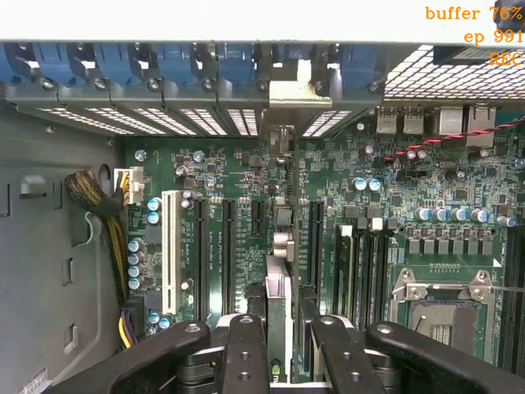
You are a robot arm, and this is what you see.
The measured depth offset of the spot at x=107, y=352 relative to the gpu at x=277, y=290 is 8.4 centimetres.
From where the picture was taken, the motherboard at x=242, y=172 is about 23.2 centimetres away.
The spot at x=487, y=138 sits 19.9 centimetres from the camera.
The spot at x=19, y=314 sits 14.4 centimetres from the camera.
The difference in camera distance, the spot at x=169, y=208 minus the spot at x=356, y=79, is 11.0 centimetres.
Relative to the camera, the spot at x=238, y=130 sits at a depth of 19.6 centimetres.
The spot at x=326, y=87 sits 12.0 centimetres from the camera.
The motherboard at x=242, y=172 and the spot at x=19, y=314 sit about 14.8 centimetres from each other.
